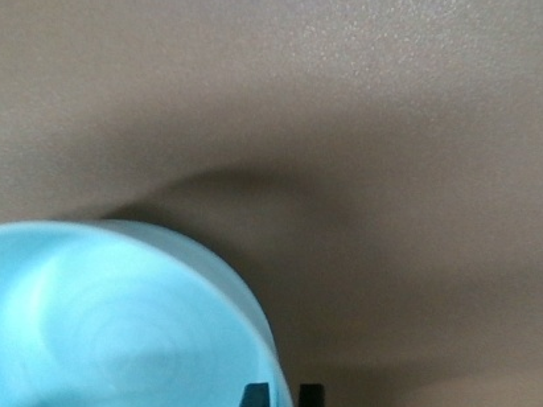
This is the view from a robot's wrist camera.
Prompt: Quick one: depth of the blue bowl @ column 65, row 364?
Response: 0.189 metres

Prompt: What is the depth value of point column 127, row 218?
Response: 0.170 metres

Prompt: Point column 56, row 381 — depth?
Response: 0.191 metres

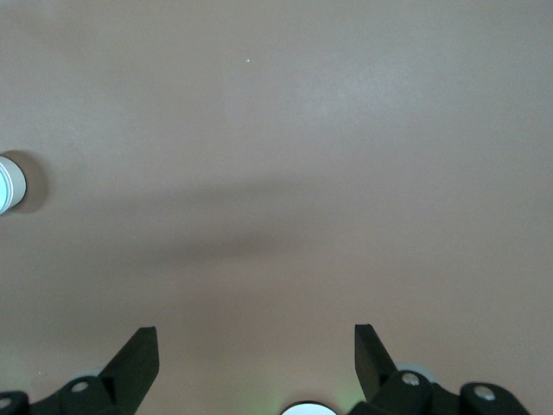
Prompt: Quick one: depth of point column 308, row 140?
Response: 0.583 metres

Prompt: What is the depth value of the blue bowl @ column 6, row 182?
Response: 0.583 metres

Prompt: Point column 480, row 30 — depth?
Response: 0.523 metres

